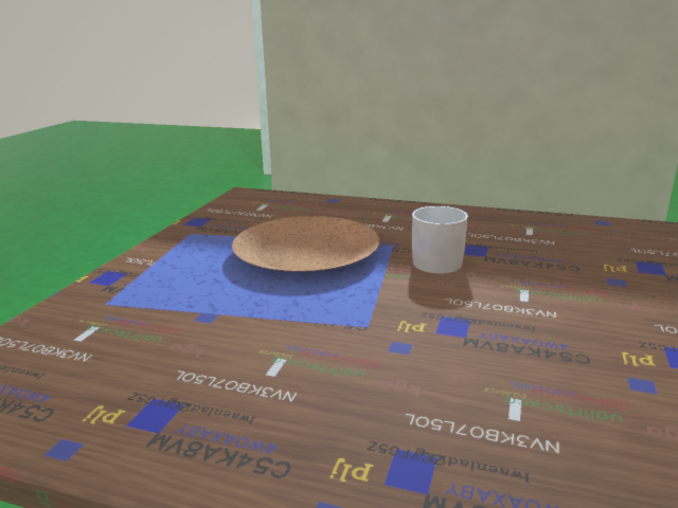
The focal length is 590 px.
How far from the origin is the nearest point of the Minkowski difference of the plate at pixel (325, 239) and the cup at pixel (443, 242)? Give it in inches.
Approx. 2 inches.
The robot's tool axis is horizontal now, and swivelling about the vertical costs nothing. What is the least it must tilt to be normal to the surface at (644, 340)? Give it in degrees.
Approx. 90 deg.
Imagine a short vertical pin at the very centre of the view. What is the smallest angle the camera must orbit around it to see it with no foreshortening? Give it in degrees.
Approx. 23 deg.
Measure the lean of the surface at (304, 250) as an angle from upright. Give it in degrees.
Approx. 90 deg.
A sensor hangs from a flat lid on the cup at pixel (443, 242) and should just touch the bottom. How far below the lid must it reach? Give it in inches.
Approx. 3 inches.
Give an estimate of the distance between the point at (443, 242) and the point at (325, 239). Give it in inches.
Approx. 8 inches.
